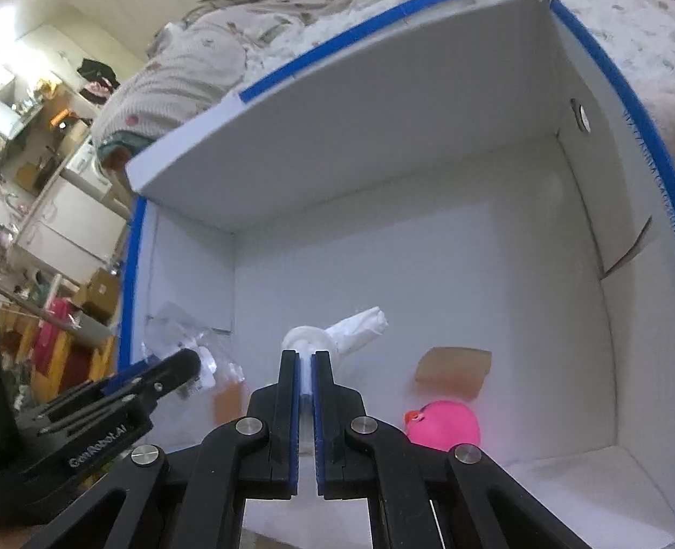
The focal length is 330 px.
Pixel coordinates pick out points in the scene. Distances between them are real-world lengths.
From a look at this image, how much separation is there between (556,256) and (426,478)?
0.579ft

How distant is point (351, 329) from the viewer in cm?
15.9

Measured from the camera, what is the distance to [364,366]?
0.765 feet

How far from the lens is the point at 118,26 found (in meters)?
1.07

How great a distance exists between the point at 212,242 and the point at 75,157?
2829 mm

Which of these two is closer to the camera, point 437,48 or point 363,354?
point 437,48

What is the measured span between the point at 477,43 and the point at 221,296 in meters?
0.30

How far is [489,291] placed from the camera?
0.20 m

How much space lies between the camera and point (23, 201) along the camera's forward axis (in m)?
1.82

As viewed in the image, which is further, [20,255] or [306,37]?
[20,255]

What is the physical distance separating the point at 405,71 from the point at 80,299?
2.31 meters

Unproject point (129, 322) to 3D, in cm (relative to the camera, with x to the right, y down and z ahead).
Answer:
(-16.1, 3.8, 22.1)

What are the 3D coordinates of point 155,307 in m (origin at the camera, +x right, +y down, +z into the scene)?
(-0.150, 0.027, 0.245)

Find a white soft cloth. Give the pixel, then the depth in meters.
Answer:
[351, 330], 0.159 meters

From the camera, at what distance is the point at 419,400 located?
0.20 meters

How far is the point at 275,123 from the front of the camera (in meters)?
0.19

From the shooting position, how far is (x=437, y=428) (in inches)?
6.44

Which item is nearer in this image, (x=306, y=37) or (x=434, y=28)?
(x=434, y=28)
